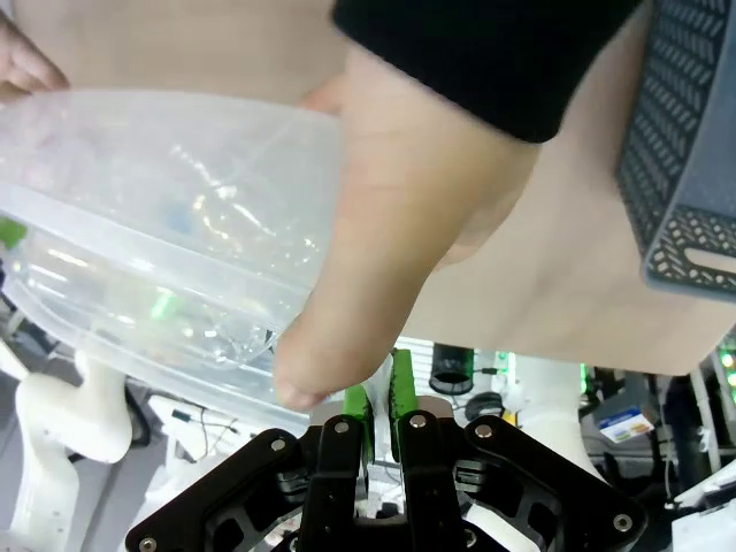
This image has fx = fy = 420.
> Tell me how far into the scene pixel 514,409 sits, measured from the camera.
65 centimetres
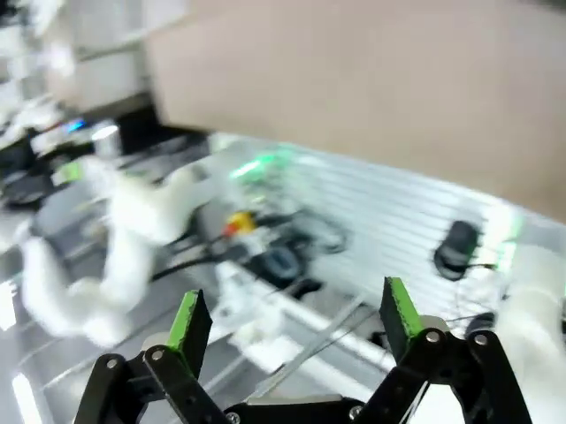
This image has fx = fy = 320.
> Tell me how far into the scene pixel 305,162 sits, measured from the camera.
80 centimetres
